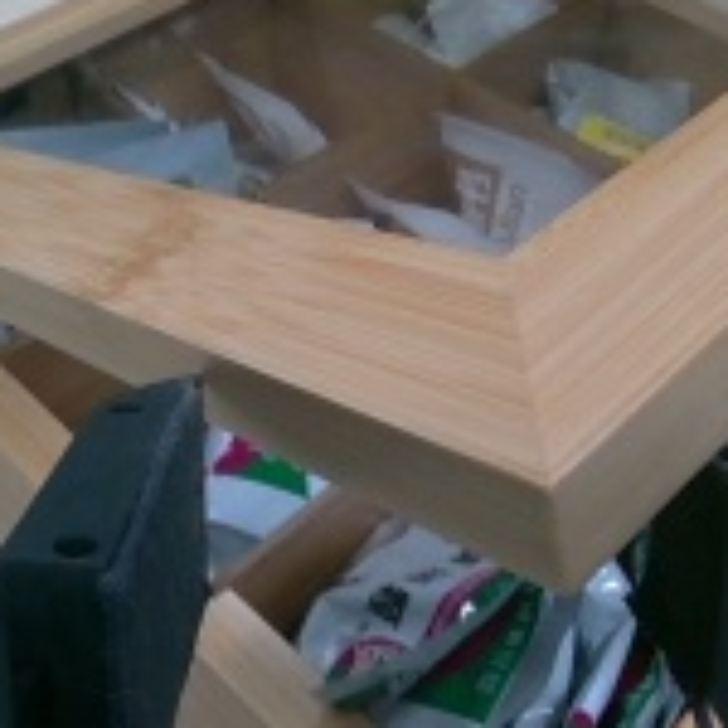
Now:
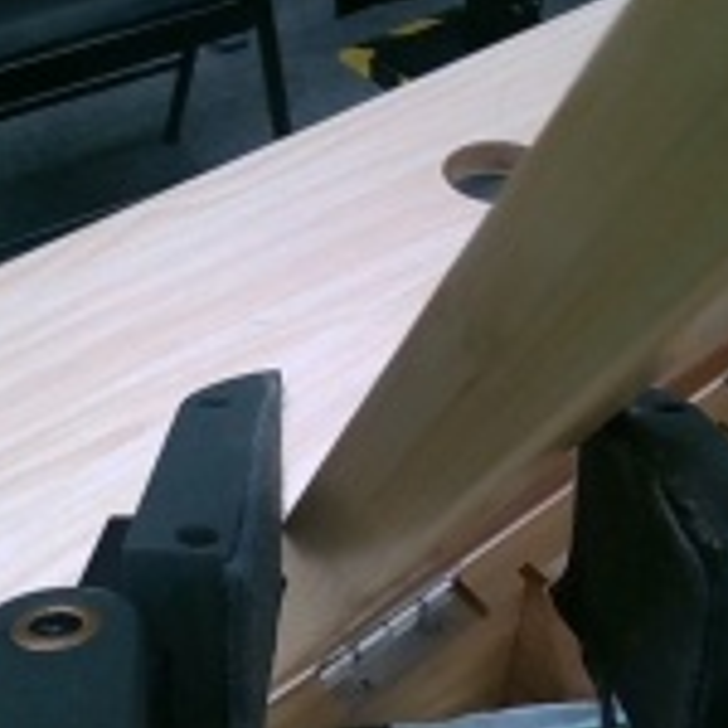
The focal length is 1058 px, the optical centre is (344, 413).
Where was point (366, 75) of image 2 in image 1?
out of view
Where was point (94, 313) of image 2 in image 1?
out of view
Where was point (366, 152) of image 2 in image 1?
out of view
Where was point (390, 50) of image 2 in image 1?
out of view
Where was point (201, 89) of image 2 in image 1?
out of view
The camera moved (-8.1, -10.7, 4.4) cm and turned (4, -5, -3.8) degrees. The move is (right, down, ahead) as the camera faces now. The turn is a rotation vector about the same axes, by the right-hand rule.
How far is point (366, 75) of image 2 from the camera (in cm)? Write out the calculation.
In image 1: out of view, so can't triangulate
Depth by eye ≈ 168.1 cm
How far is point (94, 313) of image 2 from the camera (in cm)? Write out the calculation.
In image 1: out of view, so can't triangulate
Depth by eye ≈ 41.2 cm
